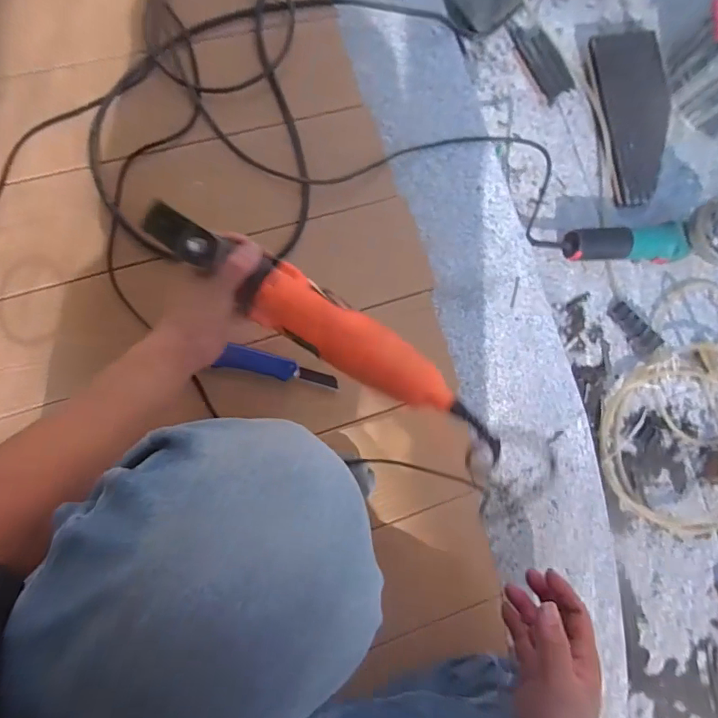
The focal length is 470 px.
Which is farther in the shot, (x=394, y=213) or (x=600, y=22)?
(x=600, y=22)

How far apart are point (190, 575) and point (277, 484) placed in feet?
0.145

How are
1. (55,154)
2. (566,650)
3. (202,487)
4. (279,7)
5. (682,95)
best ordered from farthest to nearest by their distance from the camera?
(682,95) → (279,7) → (55,154) → (566,650) → (202,487)

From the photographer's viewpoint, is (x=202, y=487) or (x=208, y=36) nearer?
(x=202, y=487)

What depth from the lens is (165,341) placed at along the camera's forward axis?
42.4 cm

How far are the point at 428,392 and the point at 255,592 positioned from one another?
0.879 feet

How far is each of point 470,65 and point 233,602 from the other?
1.005m

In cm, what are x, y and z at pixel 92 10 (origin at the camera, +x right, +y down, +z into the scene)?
(-38.9, -50.9, 68.8)

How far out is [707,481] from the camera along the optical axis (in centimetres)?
85.4

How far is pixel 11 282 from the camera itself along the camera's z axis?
24.98 inches

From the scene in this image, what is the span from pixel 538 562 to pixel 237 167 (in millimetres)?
749

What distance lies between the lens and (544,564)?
0.723 meters

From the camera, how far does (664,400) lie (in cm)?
85.8

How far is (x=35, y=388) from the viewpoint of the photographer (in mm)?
629

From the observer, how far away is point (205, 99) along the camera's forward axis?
27.52 inches

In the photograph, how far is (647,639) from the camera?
81.3 cm

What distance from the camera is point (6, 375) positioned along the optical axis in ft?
2.047

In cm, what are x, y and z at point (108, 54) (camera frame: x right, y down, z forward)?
(-36.8, -44.9, 69.3)

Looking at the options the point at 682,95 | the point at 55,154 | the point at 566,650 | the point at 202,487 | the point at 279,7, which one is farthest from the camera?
the point at 682,95

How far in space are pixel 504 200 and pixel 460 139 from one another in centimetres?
12.6

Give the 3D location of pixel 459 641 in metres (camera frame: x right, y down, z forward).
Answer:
(0.146, 0.410, 0.683)

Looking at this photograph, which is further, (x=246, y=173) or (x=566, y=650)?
(x=246, y=173)

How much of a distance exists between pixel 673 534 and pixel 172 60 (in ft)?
3.691
